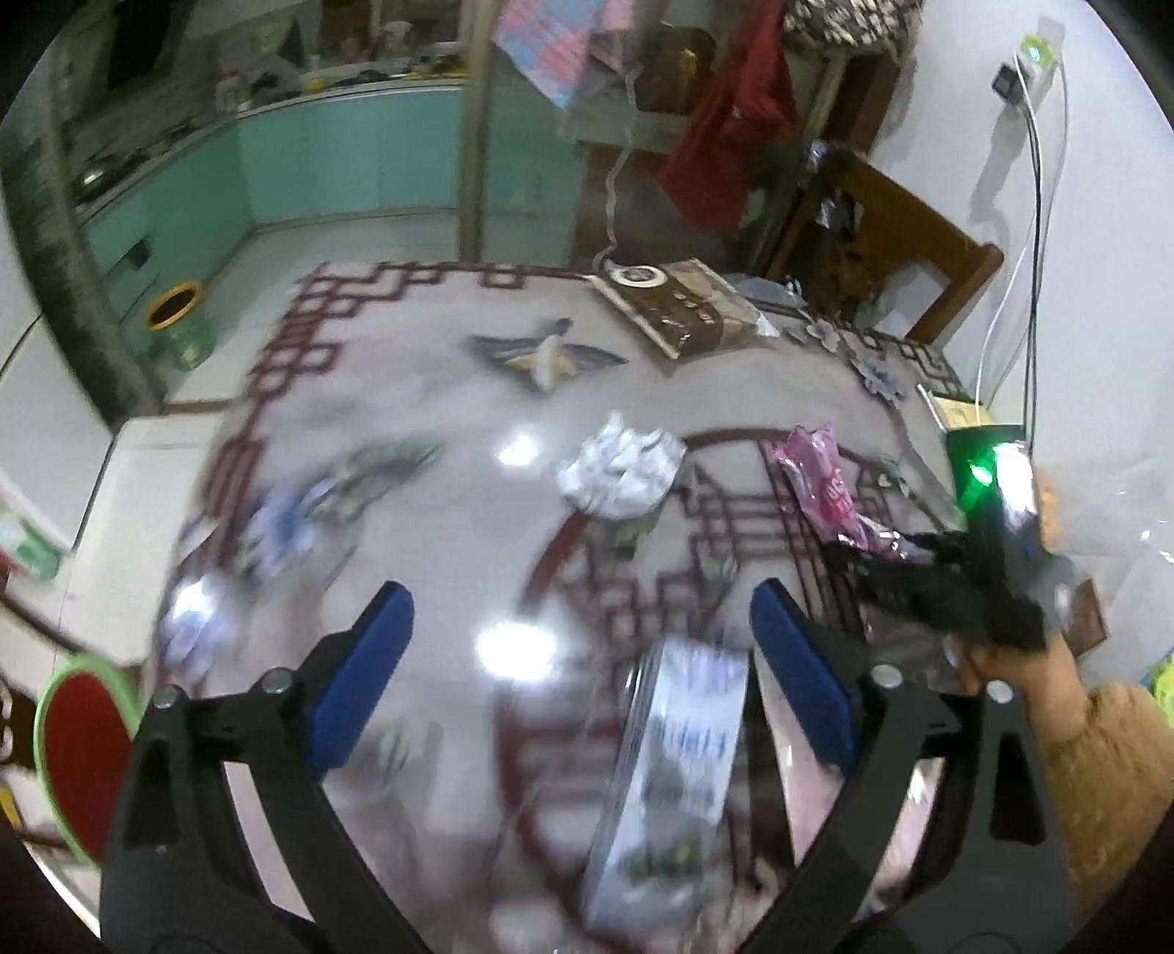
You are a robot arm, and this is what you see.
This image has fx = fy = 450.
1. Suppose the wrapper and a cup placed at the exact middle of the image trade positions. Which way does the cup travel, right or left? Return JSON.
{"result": "right"}
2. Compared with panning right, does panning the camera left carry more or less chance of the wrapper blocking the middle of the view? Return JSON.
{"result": "less"}
